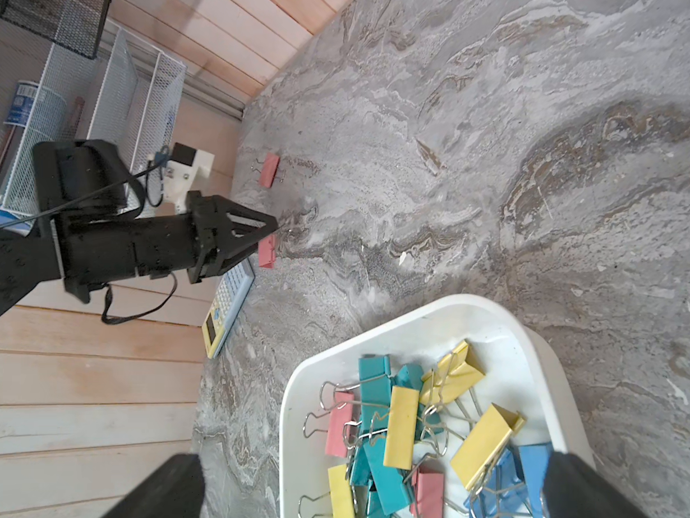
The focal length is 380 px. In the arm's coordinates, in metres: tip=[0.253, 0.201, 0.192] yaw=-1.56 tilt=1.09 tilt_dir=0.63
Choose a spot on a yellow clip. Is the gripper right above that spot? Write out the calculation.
Yellow clip: pixel (500, 423)
Where the gripper would land: (621, 437)
Offset right in the picture ≈ -0.058 m
Offset up in the picture ≈ 0.006 m
Picture right, in the arm's axes = (cos(yaw), sin(yaw)) = (cos(-1.56), sin(-1.56)) = (0.011, -1.000)
Picture up, in the arm's axes = (-sin(yaw), cos(yaw)) = (1.000, 0.011)
Move = offset right · picture right + offset up · picture up = -0.058 · (0.011, -1.000) + 0.006 · (1.000, 0.011) = (0.005, 0.058) m
New position = tip + move = (0.253, 0.201) + (0.005, 0.058) = (0.258, 0.259) m
Length of the move = √(0.005² + 0.058²) = 0.058 m
Lined up (within 0.02 m)? 0.058 ≥ 0.02, so no
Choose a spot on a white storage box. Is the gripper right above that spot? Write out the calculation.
White storage box: pixel (444, 322)
Where the gripper would land: (621, 437)
Offset right in the picture ≈ -0.080 m
Offset up in the picture ≈ 0.064 m
Picture right, in the arm's axes = (cos(yaw), sin(yaw)) = (cos(-1.56), sin(-1.56)) = (0.011, -1.000)
Picture up, in the arm's axes = (-sin(yaw), cos(yaw)) = (1.000, 0.011)
Move = offset right · picture right + offset up · picture up = -0.080 · (0.011, -1.000) + 0.064 · (1.000, 0.011) = (0.063, 0.081) m
New position = tip + move = (0.253, 0.201) + (0.063, 0.081) = (0.316, 0.282) m
Length of the move = √(0.063² + 0.081²) = 0.103 m
Lined up (within 0.02 m)? 0.103 ≥ 0.02, so no
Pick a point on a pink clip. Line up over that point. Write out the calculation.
Pink clip: pixel (343, 397)
Where the gripper would land: (621, 437)
Offset right in the picture ≈ -0.214 m
Offset up in the picture ≈ 0.020 m
Picture right, in the arm's axes = (cos(yaw), sin(yaw)) = (cos(-1.56), sin(-1.56)) = (0.011, -1.000)
Picture up, in the arm's axes = (-sin(yaw), cos(yaw)) = (1.000, 0.011)
Move = offset right · picture right + offset up · picture up = -0.214 · (0.011, -1.000) + 0.020 · (1.000, 0.011) = (0.018, 0.214) m
New position = tip + move = (0.253, 0.201) + (0.018, 0.214) = (0.271, 0.415) m
Length of the move = √(0.018² + 0.214²) = 0.215 m
Lined up before moving (within 0.02 m)? 0.215 ≥ 0.02, so no
